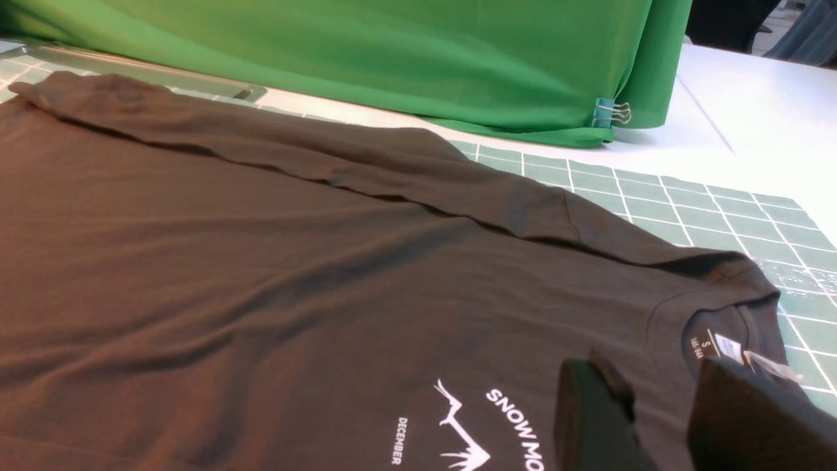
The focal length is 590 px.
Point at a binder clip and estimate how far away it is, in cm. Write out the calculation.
Location: (609, 112)
Edge pixels: (594, 112), (632, 115)
Apparent size = √((632 − 594)² + (115 − 112)²) = 38 px
True size ≈ 4.5 cm
Depth = focal length × true size ÷ apparent size = 590 × 4.5 ÷ 38 = 69.9 cm
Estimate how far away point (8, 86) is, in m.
0.583
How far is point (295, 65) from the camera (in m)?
0.696
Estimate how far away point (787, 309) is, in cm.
44.5
